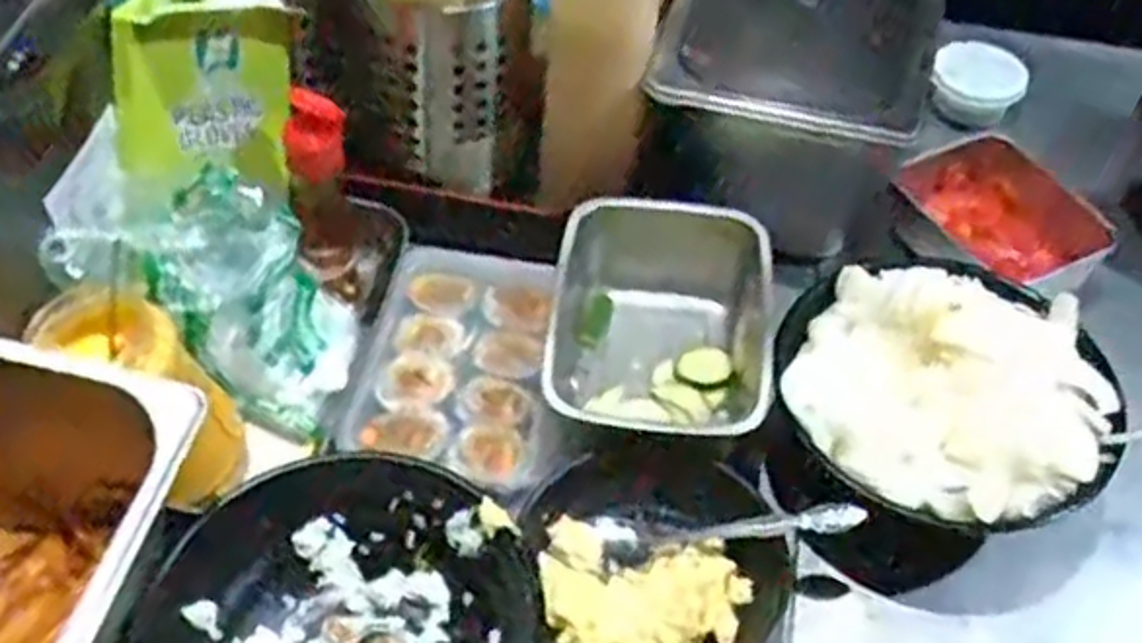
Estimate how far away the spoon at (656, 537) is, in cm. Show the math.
Edge pixels: (597, 534), (866, 518)
Actual span parallel to the image plane ≈ 14.7 cm
Apparent span = √((866 − 597)² + (534 − 518)²) = 269 px
Focal length ≈ 1130 px
Distance from the camera = focal length × actual span / apparent span = 1130 × 14.7 / 269 = 61.8 cm
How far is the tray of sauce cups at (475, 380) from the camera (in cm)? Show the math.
Edge pixels: (359, 372), (590, 455)
Actual span parallel to the image plane ≈ 15.6 cm
Apparent span = √((590 − 359)² + (455 − 372)²) = 245 px
Distance from the camera = focal length × actual span / apparent span = 1130 × 15.6 / 245 = 72.0 cm
